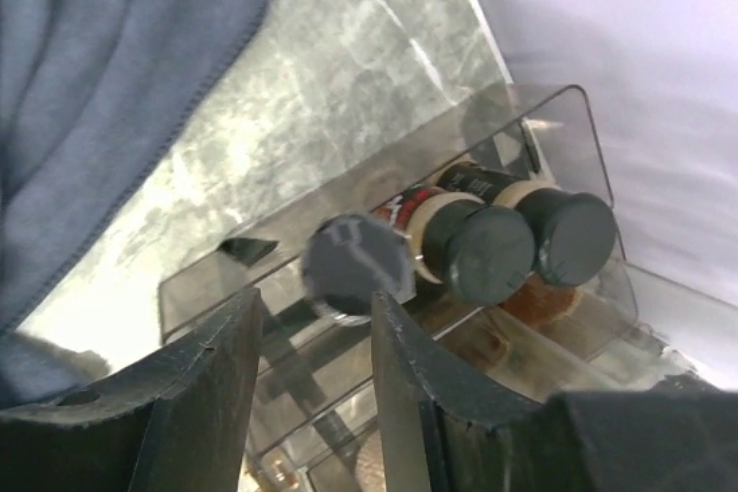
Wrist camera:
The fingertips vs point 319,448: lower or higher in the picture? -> Higher
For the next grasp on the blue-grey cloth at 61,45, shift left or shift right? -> Left
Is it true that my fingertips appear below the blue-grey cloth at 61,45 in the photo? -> Yes
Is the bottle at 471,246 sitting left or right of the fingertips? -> Right
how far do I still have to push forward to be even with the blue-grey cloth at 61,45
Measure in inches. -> 5 in
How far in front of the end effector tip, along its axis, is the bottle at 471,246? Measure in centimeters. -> 4 cm
